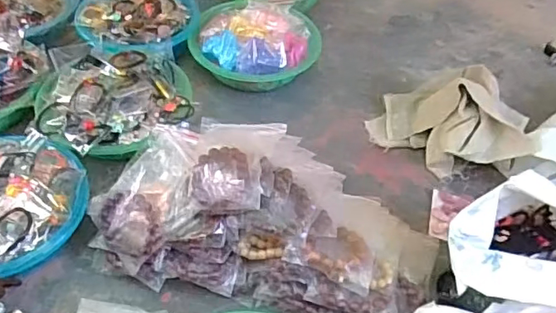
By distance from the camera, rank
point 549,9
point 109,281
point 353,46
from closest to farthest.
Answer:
1. point 109,281
2. point 353,46
3. point 549,9

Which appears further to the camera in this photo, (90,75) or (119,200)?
(90,75)

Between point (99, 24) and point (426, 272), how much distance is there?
27.04 inches

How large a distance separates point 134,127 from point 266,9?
371mm

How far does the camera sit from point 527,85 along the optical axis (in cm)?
108.5

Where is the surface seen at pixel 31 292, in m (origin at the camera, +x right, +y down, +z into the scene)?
(-0.326, 0.180, 0.698)

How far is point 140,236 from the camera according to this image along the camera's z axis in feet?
2.26

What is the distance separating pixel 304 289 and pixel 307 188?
0.425 feet

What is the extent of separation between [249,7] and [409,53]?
346 millimetres

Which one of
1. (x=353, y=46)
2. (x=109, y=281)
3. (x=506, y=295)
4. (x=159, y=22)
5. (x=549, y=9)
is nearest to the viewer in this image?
(x=506, y=295)

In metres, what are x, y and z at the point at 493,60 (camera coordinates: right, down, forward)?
(0.440, -0.197, 1.108)

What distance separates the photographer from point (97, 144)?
0.79 m

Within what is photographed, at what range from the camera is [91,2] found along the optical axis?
99.6 centimetres

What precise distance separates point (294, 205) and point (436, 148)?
0.33m

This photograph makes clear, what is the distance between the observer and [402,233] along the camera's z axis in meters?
0.76

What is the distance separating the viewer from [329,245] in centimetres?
66.3

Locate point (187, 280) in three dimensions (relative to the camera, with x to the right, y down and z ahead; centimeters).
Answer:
(-11.7, 15.9, 68.4)

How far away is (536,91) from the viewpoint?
1078 millimetres

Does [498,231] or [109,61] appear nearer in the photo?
[498,231]

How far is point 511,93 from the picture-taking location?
3.503 ft

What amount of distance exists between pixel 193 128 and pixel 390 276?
1.188ft

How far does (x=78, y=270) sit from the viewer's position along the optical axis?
722 millimetres

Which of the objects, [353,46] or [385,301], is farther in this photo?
[353,46]
